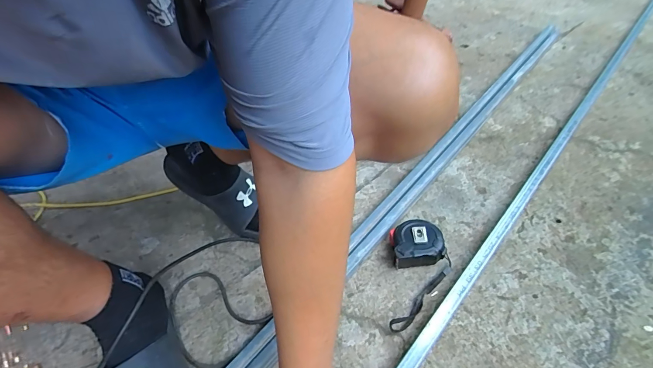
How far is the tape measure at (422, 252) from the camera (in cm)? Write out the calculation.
Edges: (405, 220), (405, 329)
Actual size ≈ 16.9 cm
Apparent size = 329 − 220 = 109 px
Focal length ≈ 340 px
Distance from the camera = focal length × actual size / apparent size = 340 × 16.9 / 109 = 52.7 cm
